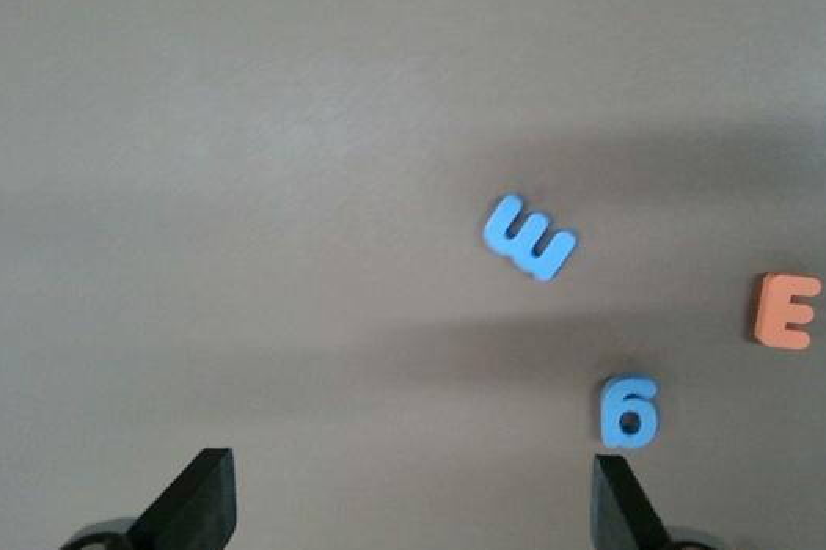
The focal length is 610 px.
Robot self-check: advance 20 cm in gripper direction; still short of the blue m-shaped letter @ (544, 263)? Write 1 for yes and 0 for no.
0
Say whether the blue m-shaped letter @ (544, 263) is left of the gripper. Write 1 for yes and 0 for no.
0
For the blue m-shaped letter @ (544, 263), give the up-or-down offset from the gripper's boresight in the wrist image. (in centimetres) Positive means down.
-4.9
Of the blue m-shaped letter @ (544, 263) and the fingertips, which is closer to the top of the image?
the blue m-shaped letter @ (544, 263)
